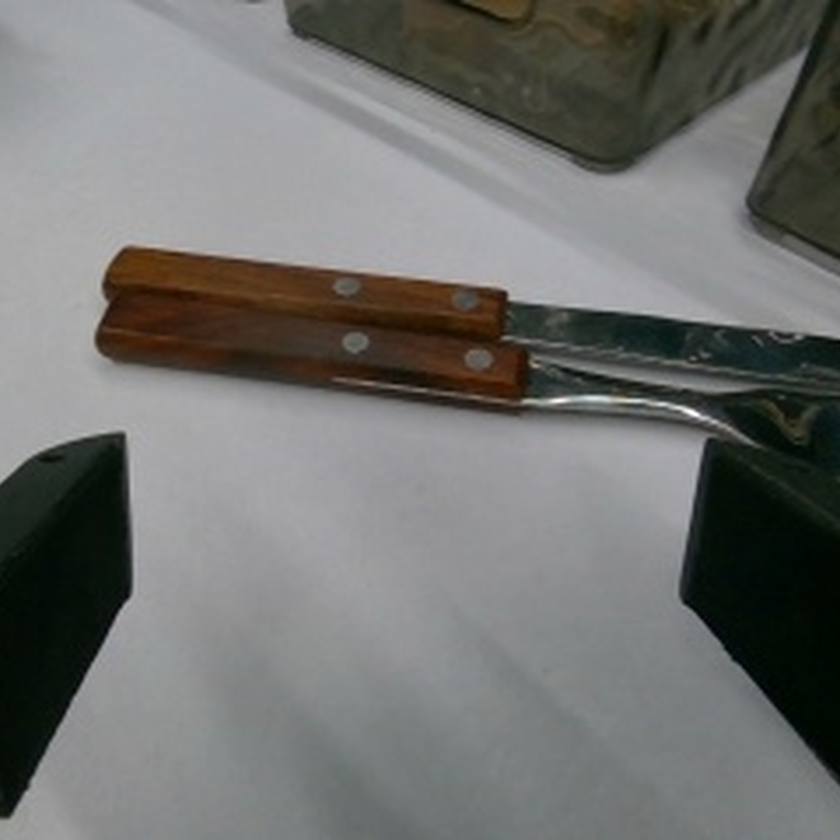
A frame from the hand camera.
**How wide does the handle seen at (187, 334) measure? Give it in cm. Just the number.**
1.4

**What's the distance between the handle seen at (187, 334) and the knife seen at (407, 306)? Give it in cm. Just the number.**
5.0

**What size is the handle seen at (187, 334) along its longest edge? Give it in cm. Just the number.**
9.5

